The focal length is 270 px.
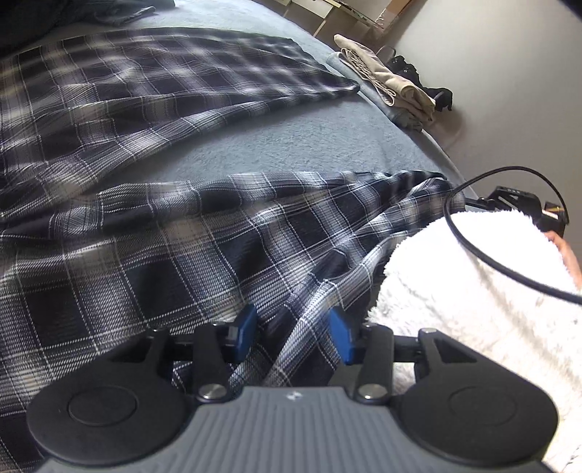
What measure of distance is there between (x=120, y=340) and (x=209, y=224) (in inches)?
3.42

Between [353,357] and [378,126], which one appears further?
[378,126]

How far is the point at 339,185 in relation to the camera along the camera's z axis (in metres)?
0.252

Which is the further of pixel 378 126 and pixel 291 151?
pixel 378 126

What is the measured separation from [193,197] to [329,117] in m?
0.248

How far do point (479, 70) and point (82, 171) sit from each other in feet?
5.833

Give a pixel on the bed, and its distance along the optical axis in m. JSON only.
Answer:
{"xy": [291, 141], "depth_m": 0.253}

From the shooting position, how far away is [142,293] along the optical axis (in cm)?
11.9

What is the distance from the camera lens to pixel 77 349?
0.285ft

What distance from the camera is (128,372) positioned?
0.056 m

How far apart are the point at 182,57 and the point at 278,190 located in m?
0.216

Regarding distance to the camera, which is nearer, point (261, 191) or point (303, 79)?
point (261, 191)

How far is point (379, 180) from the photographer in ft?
0.972

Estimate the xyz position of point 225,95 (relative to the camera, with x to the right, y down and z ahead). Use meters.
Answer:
(-0.065, -0.147, 0.228)

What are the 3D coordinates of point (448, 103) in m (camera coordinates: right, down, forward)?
(0.858, -0.798, 1.163)

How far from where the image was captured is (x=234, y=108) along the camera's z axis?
0.225 metres

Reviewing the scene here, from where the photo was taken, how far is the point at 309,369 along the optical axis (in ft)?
0.466

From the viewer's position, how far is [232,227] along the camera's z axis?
0.168m
